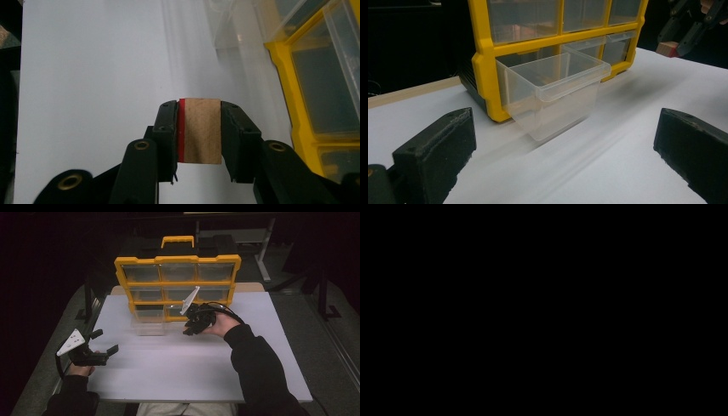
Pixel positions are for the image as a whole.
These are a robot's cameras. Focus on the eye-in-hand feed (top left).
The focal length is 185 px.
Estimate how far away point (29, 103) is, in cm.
22.4
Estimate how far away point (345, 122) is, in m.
0.164
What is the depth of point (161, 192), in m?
0.206
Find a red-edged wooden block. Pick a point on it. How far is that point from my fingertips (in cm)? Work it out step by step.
Where the fingertips would meet: at (194, 112), depth ≈ 11.2 cm
Red-edged wooden block: at (202, 129), depth ≈ 8.1 cm
Forward = object depth - fingertip depth = 8.1 - 11.2 = -3.1 cm
Right of the fingertips ≈ 0.1 cm
Down from the fingertips ≈ 0.6 cm
Straight-line distance = √(forward² + right² + down²) = √((-3.1)² + 0.1² + 0.6²) = 3.2 cm
